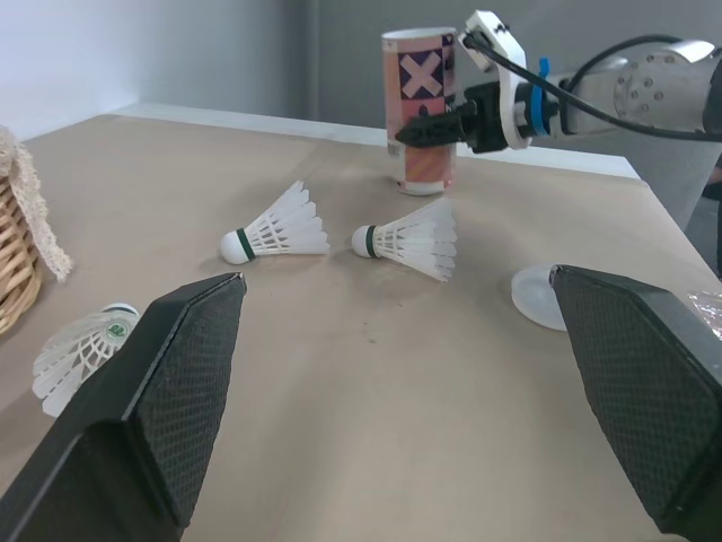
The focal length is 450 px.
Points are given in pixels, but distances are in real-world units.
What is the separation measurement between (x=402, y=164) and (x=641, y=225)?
0.241 meters

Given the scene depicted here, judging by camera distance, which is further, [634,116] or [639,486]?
[634,116]

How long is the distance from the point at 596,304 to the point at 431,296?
23.8cm

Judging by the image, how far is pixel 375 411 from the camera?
23.0 cm

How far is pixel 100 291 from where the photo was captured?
305 mm

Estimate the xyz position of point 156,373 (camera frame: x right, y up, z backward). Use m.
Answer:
(-0.028, -0.014, -0.061)

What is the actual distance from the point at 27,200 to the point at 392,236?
0.757 feet

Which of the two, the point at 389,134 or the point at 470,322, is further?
the point at 389,134

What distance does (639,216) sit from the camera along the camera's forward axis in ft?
1.462

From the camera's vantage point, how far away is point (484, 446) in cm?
21.2

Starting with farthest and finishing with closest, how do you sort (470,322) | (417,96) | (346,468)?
(417,96), (470,322), (346,468)

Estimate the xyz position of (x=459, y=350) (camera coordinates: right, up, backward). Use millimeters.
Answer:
(59, -50, -273)

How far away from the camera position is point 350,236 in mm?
387

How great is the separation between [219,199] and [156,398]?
403 mm

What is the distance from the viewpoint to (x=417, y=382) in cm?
24.9

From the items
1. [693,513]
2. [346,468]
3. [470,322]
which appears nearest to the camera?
[693,513]

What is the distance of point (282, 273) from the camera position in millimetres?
339

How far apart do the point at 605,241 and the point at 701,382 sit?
1.264ft

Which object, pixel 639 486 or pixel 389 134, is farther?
pixel 389 134

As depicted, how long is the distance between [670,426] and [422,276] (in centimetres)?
28.1

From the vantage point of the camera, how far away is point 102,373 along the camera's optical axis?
0.201 feet

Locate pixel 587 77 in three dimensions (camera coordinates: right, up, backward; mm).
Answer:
(169, 144, -331)

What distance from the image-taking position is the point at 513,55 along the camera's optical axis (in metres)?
0.349
